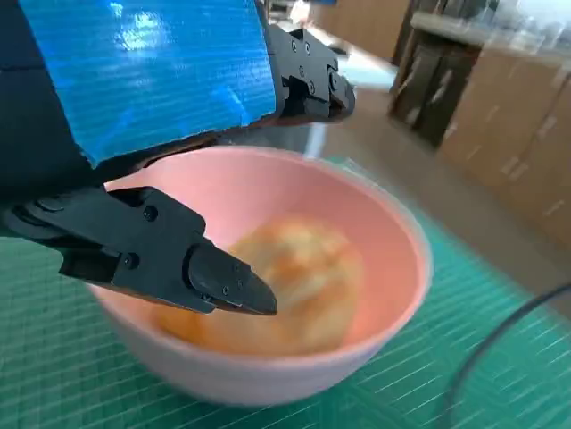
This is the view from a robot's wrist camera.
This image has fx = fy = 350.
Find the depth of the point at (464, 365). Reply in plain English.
It's about 10.5 inches away.
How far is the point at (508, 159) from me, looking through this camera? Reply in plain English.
83.4 inches.
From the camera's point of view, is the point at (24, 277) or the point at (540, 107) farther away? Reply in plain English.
I'd go with the point at (540, 107).
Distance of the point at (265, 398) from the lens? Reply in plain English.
I'd say 6.0 inches.
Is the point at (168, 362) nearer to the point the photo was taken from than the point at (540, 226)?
Yes.
